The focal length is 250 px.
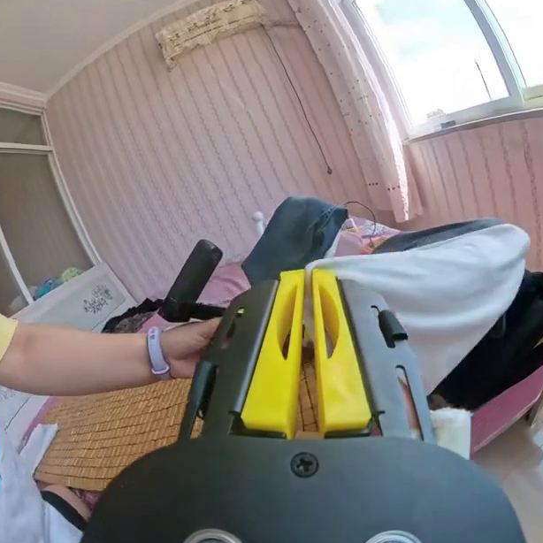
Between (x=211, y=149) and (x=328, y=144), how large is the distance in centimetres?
97.1

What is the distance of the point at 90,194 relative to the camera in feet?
6.383

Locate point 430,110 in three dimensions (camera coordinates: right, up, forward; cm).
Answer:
(110.0, 116.9, 131.9)

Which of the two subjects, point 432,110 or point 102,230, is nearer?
point 432,110

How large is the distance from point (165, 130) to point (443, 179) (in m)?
2.150

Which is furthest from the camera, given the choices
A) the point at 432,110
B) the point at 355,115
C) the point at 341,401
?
the point at 355,115

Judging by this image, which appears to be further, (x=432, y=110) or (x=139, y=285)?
(x=139, y=285)

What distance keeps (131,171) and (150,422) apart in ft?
6.796

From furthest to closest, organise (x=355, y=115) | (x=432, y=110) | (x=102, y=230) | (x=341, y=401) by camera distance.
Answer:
1. (x=102, y=230)
2. (x=355, y=115)
3. (x=432, y=110)
4. (x=341, y=401)

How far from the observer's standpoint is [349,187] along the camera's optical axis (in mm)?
2007

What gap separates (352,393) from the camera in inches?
2.43

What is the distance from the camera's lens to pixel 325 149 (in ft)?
6.240

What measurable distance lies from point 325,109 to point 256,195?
0.938 meters

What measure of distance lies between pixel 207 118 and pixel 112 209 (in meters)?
1.154

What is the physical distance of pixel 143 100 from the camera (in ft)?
5.693

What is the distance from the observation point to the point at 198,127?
183.8 centimetres

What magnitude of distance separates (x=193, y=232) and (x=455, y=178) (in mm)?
2011

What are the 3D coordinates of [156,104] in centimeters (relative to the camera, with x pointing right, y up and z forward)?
(-103.7, 140.8, 175.6)

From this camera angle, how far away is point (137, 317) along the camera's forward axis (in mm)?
1484

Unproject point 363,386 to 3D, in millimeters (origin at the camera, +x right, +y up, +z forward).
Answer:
(25, -33, 63)

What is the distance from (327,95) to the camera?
1745mm

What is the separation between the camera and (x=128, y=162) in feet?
6.213

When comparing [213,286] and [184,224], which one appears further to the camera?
[184,224]
